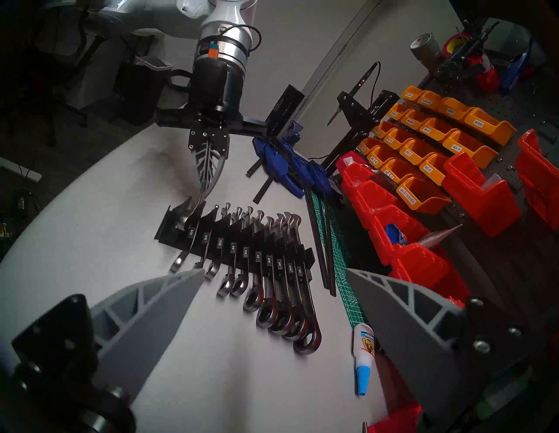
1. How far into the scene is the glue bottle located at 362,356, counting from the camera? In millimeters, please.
272
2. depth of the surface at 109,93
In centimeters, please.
187.3
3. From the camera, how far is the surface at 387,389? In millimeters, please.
269
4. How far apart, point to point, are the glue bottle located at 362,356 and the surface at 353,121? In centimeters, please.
63.0
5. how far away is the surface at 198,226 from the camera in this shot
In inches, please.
10.1
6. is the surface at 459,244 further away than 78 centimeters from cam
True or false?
false
